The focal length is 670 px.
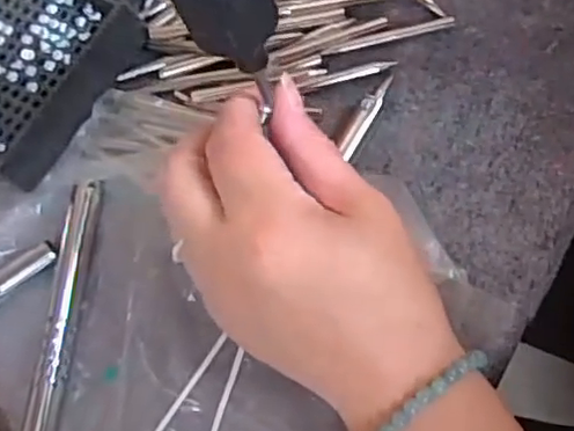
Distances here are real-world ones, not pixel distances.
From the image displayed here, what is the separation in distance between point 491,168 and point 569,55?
2.68 inches

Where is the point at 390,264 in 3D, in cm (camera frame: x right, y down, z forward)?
(3.4, 1.6, 21.3)

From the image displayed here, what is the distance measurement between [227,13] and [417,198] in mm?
121

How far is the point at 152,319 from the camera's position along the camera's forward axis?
277 mm

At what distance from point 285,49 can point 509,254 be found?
13.5cm

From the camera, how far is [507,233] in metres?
0.263

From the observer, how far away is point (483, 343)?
253 millimetres

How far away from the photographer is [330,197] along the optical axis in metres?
0.228

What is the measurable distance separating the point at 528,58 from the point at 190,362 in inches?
7.63

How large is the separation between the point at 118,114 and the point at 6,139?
0.045 metres

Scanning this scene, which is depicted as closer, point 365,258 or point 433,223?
point 365,258

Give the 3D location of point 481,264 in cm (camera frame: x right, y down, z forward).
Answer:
(7.9, 2.0, 26.1)

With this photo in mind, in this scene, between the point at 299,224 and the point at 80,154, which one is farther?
the point at 80,154

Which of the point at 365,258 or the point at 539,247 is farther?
the point at 539,247

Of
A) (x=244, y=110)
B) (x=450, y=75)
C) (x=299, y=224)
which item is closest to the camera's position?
(x=299, y=224)

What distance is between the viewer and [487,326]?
25.4cm

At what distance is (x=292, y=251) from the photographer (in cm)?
20.0

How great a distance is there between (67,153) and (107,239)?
0.043m

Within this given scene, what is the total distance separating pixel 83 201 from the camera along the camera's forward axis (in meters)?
0.299

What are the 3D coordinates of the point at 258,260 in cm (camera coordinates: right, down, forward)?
(-0.7, 1.3, 20.0)

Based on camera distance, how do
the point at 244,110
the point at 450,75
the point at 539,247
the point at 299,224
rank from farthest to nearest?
the point at 450,75 > the point at 539,247 > the point at 244,110 > the point at 299,224

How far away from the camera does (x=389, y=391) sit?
0.691 feet

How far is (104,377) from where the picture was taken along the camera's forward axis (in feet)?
0.923
